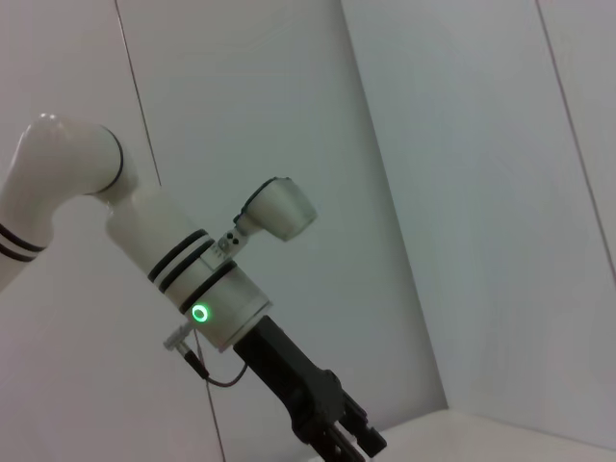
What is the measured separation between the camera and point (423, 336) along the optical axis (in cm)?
103.8

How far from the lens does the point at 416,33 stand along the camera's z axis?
2.911ft

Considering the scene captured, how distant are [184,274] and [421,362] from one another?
63.3cm

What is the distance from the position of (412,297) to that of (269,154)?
14.10 inches

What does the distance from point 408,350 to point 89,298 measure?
535mm

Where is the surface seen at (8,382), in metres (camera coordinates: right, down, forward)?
(-0.438, 0.215, 0.842)

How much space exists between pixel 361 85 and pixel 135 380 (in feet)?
2.08

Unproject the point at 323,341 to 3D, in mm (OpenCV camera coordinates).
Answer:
(16, 184, 987)

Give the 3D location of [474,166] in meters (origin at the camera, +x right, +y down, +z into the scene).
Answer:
(0.222, -0.091, 0.810)

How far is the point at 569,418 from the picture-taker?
2.371 ft

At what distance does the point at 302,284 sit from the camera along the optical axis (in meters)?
0.99

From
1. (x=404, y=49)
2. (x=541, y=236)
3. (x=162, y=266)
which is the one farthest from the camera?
(x=404, y=49)

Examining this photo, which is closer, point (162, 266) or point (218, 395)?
point (162, 266)

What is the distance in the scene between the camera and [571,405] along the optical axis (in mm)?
716

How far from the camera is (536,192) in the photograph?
2.329 feet

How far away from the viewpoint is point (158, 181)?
0.93 m

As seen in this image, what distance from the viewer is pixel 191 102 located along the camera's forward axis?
3.163 feet

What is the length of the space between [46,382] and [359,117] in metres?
0.67

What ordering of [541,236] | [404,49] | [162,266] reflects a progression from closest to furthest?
[162,266]
[541,236]
[404,49]

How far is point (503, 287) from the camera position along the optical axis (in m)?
0.80

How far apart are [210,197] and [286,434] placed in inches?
15.95

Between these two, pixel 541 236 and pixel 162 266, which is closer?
pixel 162 266

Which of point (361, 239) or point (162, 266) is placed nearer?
point (162, 266)
